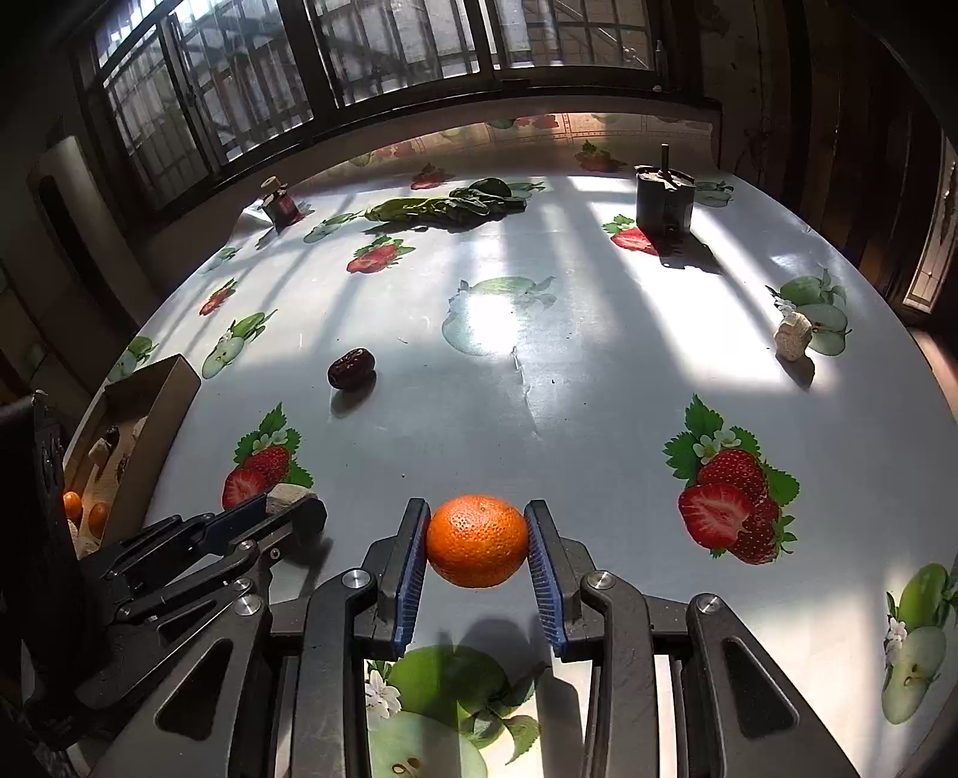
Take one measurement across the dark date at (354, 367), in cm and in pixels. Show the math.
Real size ≈ 3.1 cm
Opposite edges: (331, 384), (372, 356)
Apparent size = √((372 − 331)² + (384 − 356)²) = 50 px
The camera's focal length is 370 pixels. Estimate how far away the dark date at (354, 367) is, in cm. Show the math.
Distance from the camera = focal length × real size / apparent size = 370 × 3.1 / 50 = 22.9 cm
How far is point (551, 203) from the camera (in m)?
0.361
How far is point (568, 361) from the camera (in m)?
0.209
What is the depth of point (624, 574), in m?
0.132
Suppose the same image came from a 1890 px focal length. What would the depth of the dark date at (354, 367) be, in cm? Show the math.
Distance from the camera = focal length × real size / apparent size = 1890 × 3.1 / 50 = 117.2 cm
